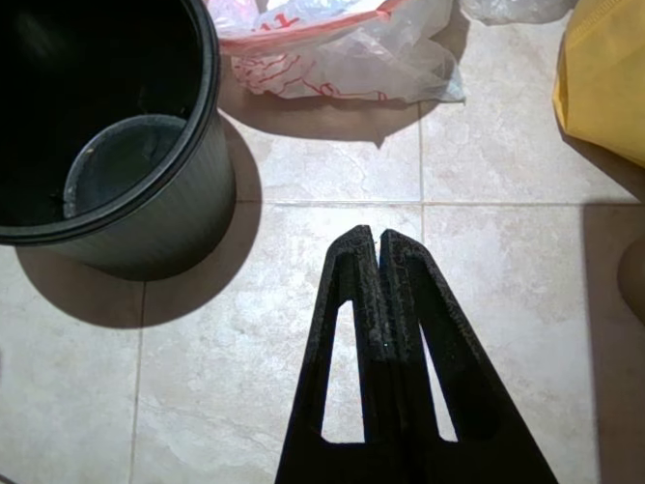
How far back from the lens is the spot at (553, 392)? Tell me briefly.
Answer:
The spot at (553, 392) appears at a camera distance of 25.5 inches.
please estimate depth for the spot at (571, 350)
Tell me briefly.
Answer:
The estimated depth of the spot at (571, 350) from the camera is 25.9 inches.
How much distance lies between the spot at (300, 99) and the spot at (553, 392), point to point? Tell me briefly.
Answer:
From the spot at (300, 99) to the spot at (553, 392) it is 17.1 inches.
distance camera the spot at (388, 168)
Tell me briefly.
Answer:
From the viewpoint of this photo, the spot at (388, 168) is 28.0 inches away.
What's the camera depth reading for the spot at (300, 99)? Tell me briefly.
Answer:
The range from the camera to the spot at (300, 99) is 28.9 inches.
